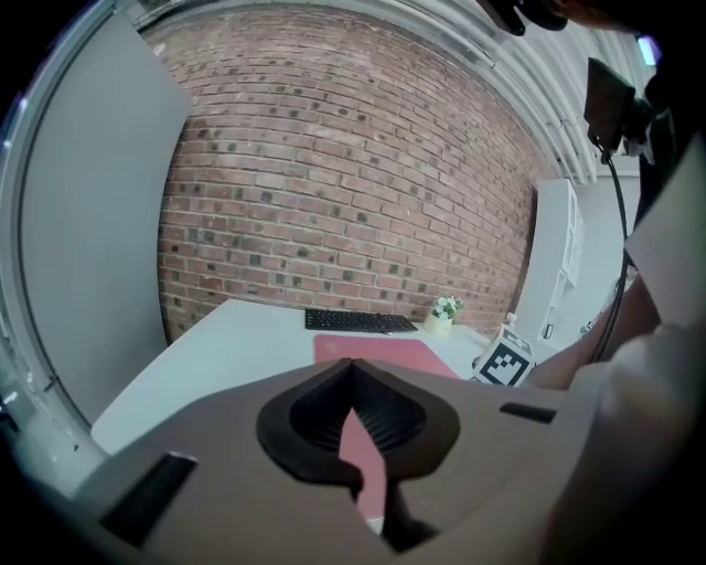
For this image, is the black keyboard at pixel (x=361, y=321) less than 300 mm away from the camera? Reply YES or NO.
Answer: NO
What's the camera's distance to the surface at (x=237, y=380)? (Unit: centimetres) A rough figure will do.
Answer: 26 cm
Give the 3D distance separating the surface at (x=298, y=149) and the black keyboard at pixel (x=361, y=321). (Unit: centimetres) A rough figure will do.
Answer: 68 cm
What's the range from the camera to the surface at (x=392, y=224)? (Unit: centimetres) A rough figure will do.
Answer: 64 cm
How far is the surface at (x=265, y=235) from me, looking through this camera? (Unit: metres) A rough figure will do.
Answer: 0.55 m
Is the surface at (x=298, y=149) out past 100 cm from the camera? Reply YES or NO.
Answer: NO
